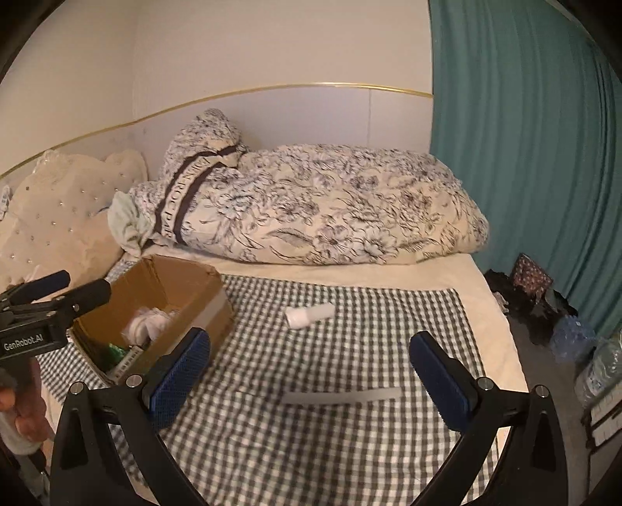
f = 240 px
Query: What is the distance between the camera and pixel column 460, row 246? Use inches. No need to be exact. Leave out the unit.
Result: 25
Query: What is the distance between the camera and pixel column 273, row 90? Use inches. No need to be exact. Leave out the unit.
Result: 42
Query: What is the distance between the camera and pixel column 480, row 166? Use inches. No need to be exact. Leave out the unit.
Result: 41
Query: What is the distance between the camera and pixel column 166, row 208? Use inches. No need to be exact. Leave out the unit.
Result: 25
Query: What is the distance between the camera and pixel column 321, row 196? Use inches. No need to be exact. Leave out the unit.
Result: 27
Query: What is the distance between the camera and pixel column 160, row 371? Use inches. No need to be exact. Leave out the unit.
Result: 3
